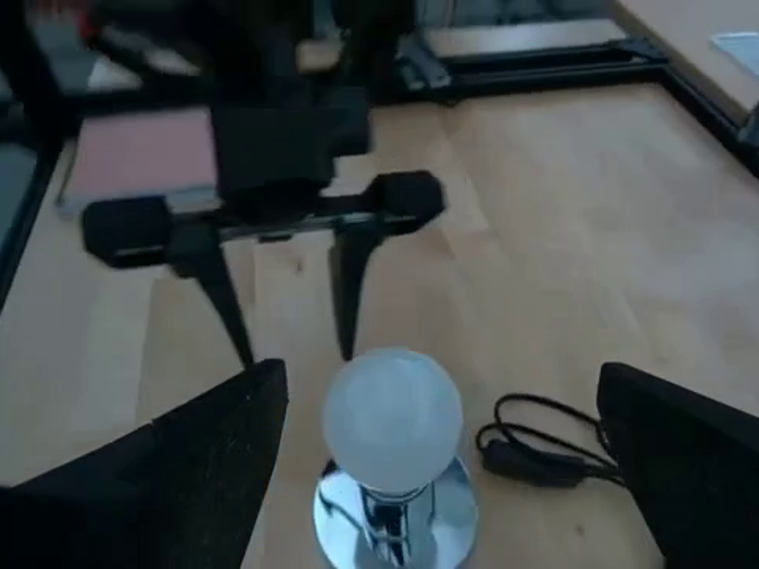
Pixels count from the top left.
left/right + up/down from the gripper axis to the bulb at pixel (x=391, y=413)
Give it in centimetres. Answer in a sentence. The sideways and vertical offset from the gripper's axis to the bulb at pixel (x=391, y=413) is 1.1 centimetres left and 6.1 centimetres down.
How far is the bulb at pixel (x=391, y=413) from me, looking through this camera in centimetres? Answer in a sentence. The distance between the lens and the bulb at pixel (x=391, y=413) is 20.0 centimetres.
